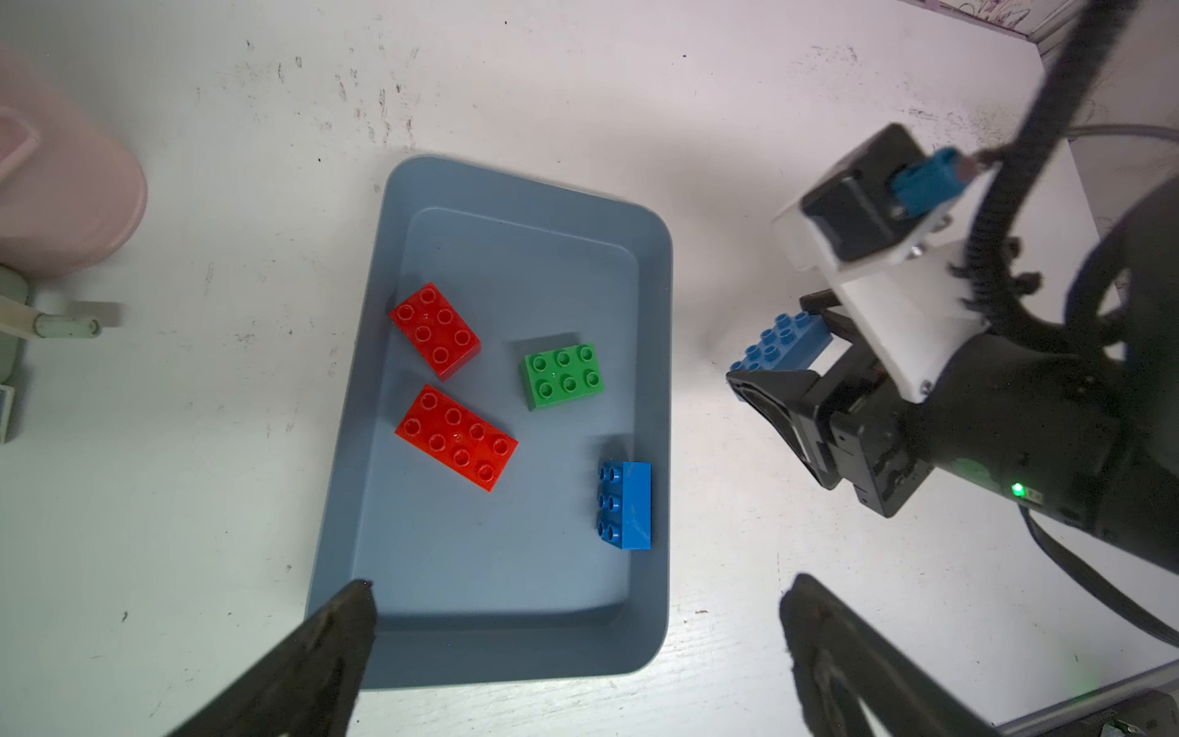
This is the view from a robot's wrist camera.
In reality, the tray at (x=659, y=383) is 190 millimetres wide.
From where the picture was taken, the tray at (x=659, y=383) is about 283 millimetres away.
